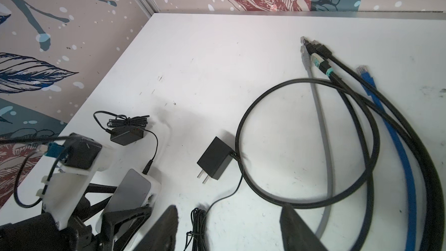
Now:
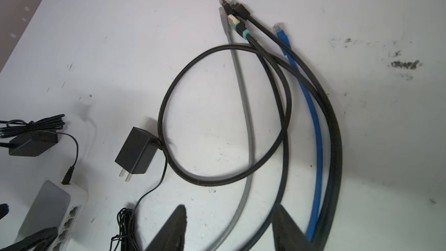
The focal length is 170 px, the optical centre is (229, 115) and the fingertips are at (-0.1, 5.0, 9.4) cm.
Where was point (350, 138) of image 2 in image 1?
out of view
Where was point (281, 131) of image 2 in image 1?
[367, 168]
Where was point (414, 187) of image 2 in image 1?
out of view
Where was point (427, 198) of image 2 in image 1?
out of view
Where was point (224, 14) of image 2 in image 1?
[305, 51]
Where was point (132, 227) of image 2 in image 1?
[203, 228]
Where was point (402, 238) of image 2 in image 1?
out of view
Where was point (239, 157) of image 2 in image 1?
[316, 185]
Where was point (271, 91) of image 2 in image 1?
[353, 127]
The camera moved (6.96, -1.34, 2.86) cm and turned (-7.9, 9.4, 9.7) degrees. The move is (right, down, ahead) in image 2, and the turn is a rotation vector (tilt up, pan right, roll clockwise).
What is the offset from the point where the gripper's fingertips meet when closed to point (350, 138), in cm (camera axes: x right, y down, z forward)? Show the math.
In image 1: out of view, so can't triangulate
Depth ≈ 18.4 cm
Right of the camera ≈ 13.2 cm
Down from the camera ≈ 2.3 cm
Offset = (right, down, depth) − fingertips = (13.2, 2.3, 18.4) − (-0.1, 5.0, 9.4) = (13.3, -2.7, 9.0) cm
Between the fingers? no
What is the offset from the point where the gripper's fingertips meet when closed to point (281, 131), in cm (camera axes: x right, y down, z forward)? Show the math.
In image 1: (367, 168)
Lens distortion: small
With the camera's turn undone = (367, 168) rotated by (7.9, -9.4, -9.7) degrees = (328, 121)
Parallax in x = 328 − 281 = 47 px
Pixels from centre = 328 − 229 = 99 px
Depth = (focal length × move right − pixels from centre × move ahead) / parallax = (170 × 6.96 − 99 × 2.86) / 47 = (1183.2 − 283.14) / 47 = 900.06 / 47 = 19.2 cm
Right of the camera = (x − centre x) × depth / focal length = (281 − 229) × 19.2 / 170 = 5.9 cm
Down from the camera = (y − centre y) × depth / focal length = (131 − 115) × 19.2 / 170 = 1.8 cm
Offset = (right, down, depth) − fingertips = (5.9, 1.8, 19.2) − (-0.1, 5.0, 9.4) = (6.0, -3.2, 9.8) cm
Between the fingers? no
